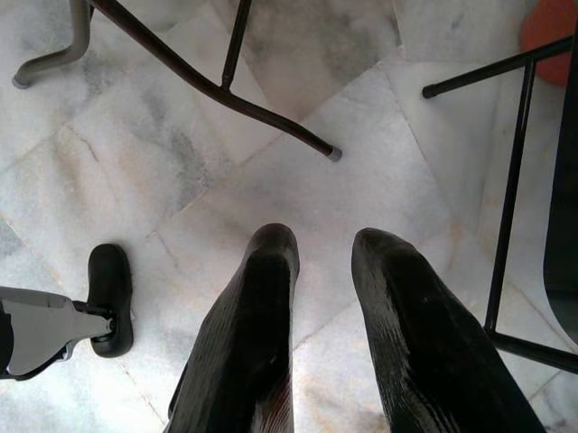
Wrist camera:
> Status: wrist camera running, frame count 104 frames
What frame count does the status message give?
104 frames
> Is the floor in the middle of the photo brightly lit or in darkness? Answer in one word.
Bright
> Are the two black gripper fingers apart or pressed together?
They are apart.
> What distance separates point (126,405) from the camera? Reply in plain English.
Maybe 640mm.
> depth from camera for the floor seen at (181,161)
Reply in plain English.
Somewhere near 687mm.
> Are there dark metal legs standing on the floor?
Yes, there are.
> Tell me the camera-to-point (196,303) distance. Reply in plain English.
658mm, roughly.
